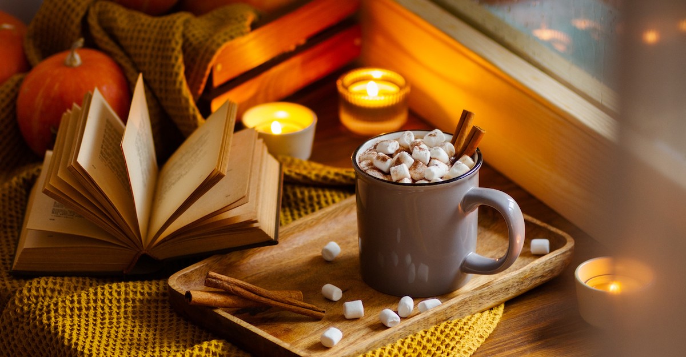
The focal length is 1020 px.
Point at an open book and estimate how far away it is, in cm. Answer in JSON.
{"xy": [144, 197], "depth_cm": 80.0}
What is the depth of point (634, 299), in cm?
38.3
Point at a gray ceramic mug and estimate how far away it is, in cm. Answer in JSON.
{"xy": [426, 230], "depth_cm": 71.6}
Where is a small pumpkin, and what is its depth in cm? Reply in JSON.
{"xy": [67, 91], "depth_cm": 93.9}
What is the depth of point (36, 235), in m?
0.799
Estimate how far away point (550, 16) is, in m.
0.854
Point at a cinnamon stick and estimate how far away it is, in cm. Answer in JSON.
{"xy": [261, 295], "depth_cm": 73.2}
